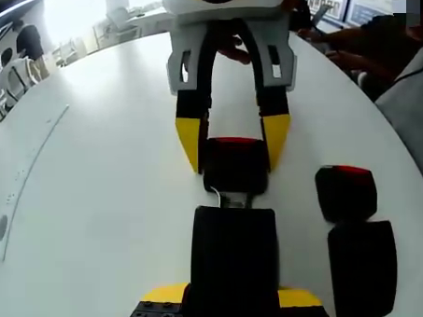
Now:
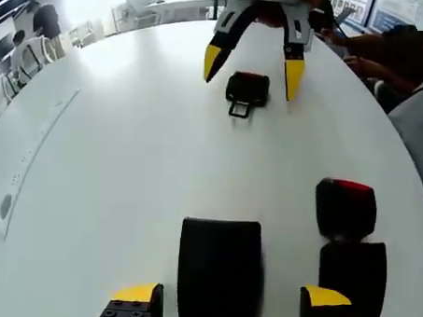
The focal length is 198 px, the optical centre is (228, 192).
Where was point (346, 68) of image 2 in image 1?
[329, 62]
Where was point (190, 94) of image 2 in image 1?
hidden
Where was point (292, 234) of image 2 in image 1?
[299, 223]
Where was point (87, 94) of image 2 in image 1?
[75, 110]
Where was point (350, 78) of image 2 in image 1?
[332, 71]
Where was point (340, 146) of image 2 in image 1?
[332, 135]
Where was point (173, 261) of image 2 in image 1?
[183, 264]
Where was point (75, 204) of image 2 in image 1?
[74, 219]
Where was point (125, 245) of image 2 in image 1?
[131, 254]
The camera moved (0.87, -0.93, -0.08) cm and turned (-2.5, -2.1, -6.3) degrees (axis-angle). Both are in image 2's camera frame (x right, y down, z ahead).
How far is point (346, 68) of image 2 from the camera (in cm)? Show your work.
Same point in image 1: (329, 62)
Lens distortion: too large to triangulate
Estimated depth ≈ 32.2 cm
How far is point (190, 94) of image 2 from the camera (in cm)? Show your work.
Same point in image 1: hidden, so can't triangulate
Estimated depth ≈ 23.6 cm
